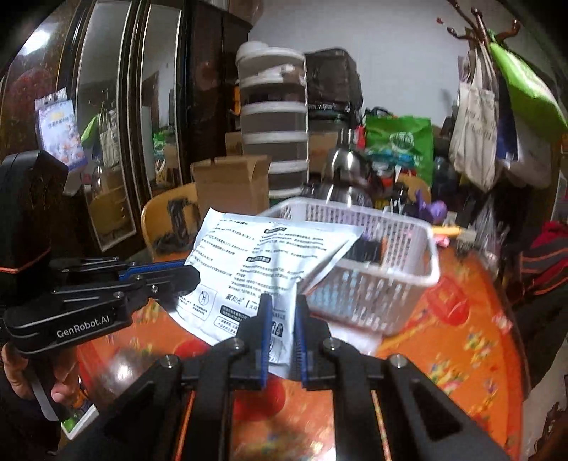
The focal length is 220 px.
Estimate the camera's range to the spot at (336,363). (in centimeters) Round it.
Approximately 7 centimeters.

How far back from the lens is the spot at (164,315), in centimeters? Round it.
Approximately 34 centimeters.

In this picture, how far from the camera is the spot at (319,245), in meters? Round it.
It's about 0.14 meters away.

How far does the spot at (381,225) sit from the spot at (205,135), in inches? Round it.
That's roughly 43 inches.

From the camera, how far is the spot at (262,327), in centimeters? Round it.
Roughly 9 centimeters.

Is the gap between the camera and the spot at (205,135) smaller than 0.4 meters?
No

